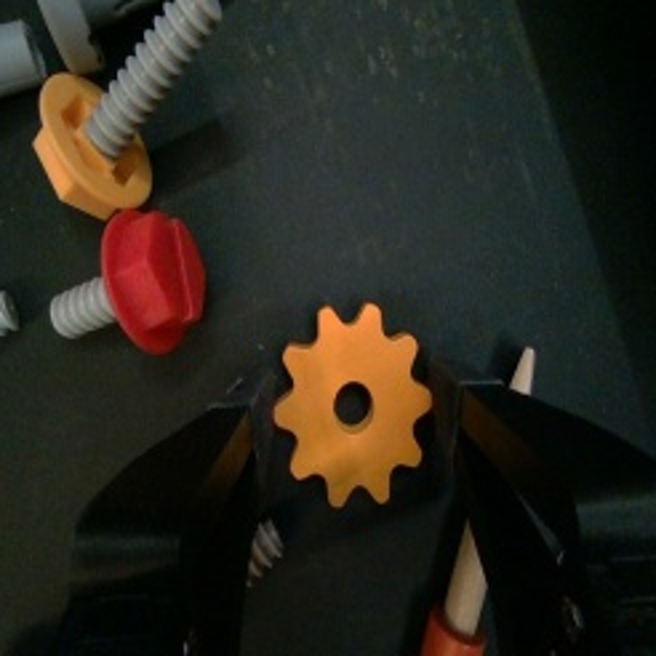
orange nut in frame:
1
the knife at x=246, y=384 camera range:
knife not visible
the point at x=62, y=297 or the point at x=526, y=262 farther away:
the point at x=526, y=262
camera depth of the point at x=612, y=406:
14.8 centimetres
